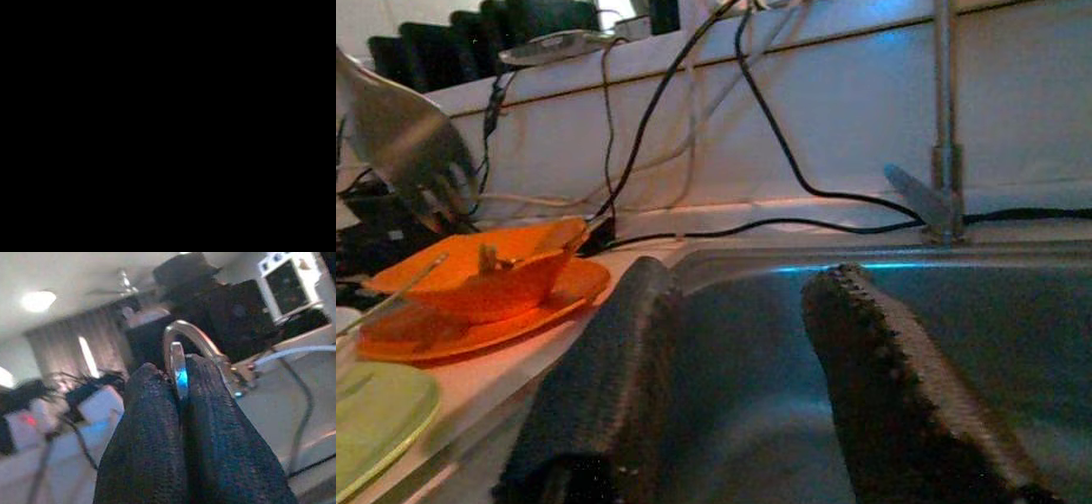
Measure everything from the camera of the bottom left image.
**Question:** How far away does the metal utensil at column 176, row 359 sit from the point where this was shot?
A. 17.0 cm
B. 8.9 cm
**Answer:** B.

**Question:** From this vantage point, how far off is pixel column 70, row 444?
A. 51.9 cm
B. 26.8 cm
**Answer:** A.

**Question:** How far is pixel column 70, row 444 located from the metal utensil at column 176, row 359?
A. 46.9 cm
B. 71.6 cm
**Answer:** A.

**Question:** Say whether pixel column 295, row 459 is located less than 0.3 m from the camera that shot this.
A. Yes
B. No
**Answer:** B.

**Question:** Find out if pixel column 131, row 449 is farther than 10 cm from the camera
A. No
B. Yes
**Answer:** A.

